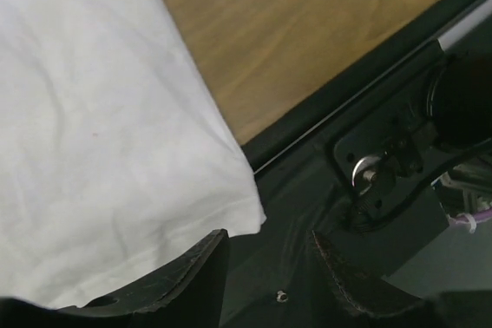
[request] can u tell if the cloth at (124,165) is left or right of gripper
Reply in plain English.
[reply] For alignment with the cloth, the direction of travel is left.
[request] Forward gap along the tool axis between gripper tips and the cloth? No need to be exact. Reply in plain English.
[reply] The remaining forward travel before the fingers are even with the cloth is 52mm.
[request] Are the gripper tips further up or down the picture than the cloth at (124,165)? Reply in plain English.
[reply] In the picture, the gripper tips appear further down.
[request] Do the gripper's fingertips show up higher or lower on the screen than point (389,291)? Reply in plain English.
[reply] In the image, the gripper's fingertips appear higher than point (389,291).
